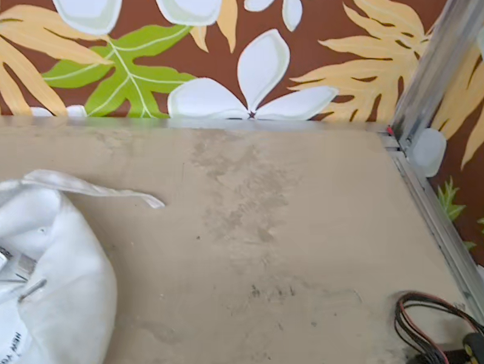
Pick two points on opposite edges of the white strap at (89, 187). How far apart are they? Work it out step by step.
Physical size ≈ 13.6 cm
Edge pixels: (27, 174), (164, 204)
Size in pixels = sqrt((164 - 27)^2 + (204 - 174)^2) = 140 px
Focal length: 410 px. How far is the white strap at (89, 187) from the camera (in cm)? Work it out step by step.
Distance = focal length * physical size / size in pixels = 410 * 13.6 / 140 = 39.8 cm
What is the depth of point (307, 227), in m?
0.43
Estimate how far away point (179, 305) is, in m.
0.36
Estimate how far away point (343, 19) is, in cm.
48.6
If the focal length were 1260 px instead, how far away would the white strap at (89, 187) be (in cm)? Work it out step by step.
Distance = focal length * physical size / size in pixels = 1260 * 13.6 / 140 = 122.4 cm
